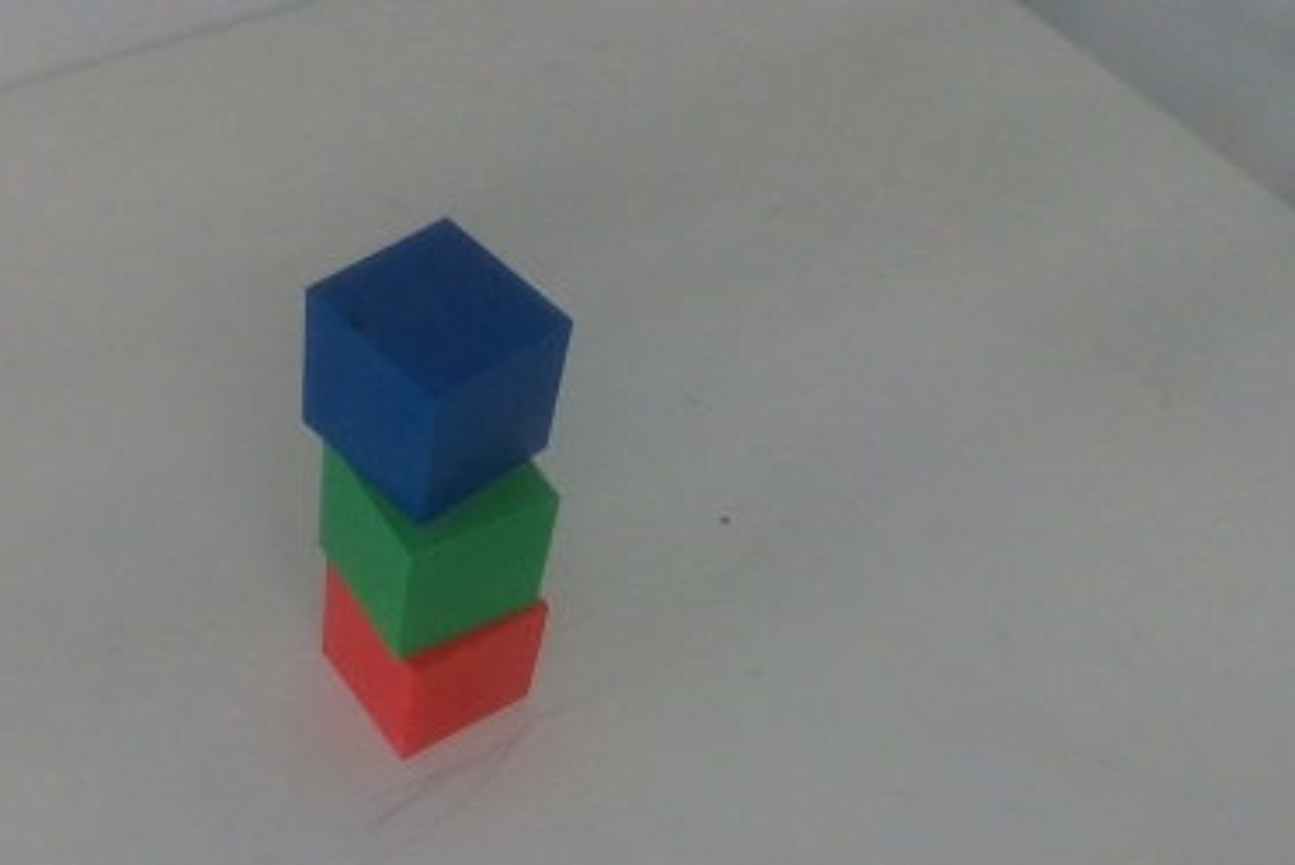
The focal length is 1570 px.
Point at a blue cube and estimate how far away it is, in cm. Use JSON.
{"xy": [432, 331], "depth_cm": 39.7}
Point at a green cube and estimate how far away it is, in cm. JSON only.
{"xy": [442, 574], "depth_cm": 44.7}
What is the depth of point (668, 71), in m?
0.78
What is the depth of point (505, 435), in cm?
42.4
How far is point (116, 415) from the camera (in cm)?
60.6
